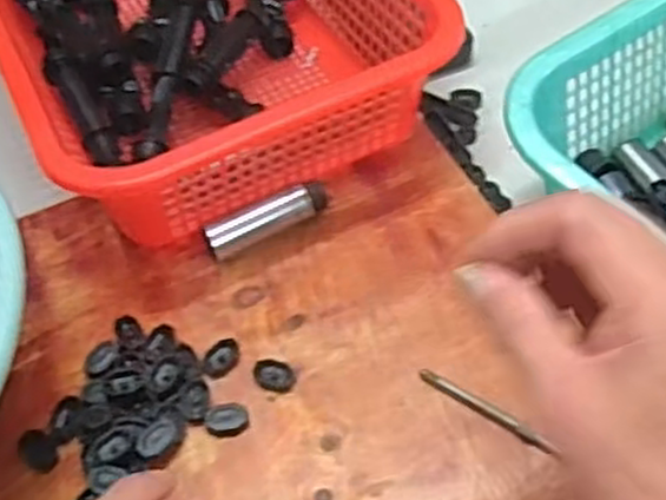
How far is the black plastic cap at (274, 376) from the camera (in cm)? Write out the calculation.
Endpoints: (252, 375), (296, 375)
Real size ~ 2.3 cm
Apparent size = 296 - 252 = 44 px
Focal length ~ 900 px
Depth = focal length * real size / apparent size = 900 * 2.3 / 44 = 47.0 cm
